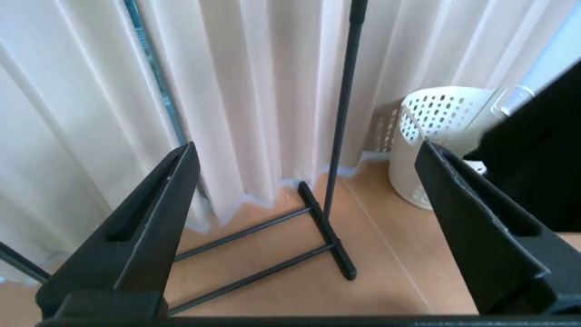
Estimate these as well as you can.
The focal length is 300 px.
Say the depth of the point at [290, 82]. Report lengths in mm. About 856 mm.
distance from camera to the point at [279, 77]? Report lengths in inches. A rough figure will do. About 34 in.
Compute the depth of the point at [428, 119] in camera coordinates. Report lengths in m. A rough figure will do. About 1.22 m.
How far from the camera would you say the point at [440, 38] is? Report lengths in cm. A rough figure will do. About 95 cm.
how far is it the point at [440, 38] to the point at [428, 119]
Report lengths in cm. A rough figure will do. About 36 cm.
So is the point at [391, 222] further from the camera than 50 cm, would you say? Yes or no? Yes.
